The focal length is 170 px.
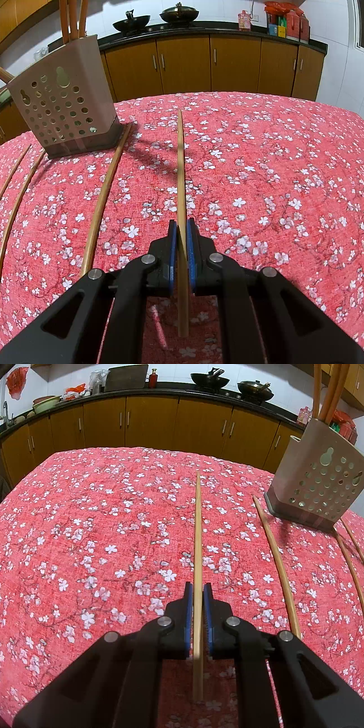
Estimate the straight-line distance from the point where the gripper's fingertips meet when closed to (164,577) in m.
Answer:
0.03

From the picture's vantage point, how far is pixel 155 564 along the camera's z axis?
5.55 inches

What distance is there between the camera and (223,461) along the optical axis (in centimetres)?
29.6

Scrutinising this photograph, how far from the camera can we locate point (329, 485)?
0.15 m

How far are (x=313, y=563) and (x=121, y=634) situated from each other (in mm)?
210

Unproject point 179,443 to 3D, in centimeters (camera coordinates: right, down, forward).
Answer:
(-3.3, -77.0, 113.3)

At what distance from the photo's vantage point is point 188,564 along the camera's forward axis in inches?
5.70

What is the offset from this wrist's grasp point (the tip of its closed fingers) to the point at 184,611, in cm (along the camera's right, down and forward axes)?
(-1.1, 0.0, -4.2)

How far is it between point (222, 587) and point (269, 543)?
0.275ft

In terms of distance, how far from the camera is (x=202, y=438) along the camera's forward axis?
1.09 m

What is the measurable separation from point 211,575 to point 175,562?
0.107 feet

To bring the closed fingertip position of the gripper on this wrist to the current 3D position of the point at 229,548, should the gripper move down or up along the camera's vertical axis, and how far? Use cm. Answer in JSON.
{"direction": "up", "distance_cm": 3.3}

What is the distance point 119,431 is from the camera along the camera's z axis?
41.10 inches

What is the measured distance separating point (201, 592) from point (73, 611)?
0.10 metres

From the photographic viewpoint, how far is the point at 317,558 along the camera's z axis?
0.17 metres

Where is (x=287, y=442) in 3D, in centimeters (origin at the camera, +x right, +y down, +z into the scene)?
(82.0, -82.9, 99.4)

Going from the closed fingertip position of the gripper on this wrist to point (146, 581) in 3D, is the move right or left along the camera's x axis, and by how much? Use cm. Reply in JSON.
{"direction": "left", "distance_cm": 3.9}

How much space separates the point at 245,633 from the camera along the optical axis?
67mm

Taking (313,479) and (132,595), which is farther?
(313,479)

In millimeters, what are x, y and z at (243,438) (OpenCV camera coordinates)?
(442, -809, 1050)

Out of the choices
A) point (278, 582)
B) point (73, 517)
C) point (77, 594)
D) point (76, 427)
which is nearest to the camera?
point (77, 594)

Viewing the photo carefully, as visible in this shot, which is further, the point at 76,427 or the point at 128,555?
the point at 76,427

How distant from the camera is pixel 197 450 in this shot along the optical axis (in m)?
1.17

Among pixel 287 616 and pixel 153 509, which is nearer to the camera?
pixel 287 616

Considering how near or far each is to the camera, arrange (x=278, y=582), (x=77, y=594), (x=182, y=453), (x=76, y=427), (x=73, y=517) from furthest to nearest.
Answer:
1. (x=76, y=427)
2. (x=182, y=453)
3. (x=73, y=517)
4. (x=278, y=582)
5. (x=77, y=594)

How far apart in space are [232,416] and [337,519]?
3.759ft

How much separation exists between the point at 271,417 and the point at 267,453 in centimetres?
31.6
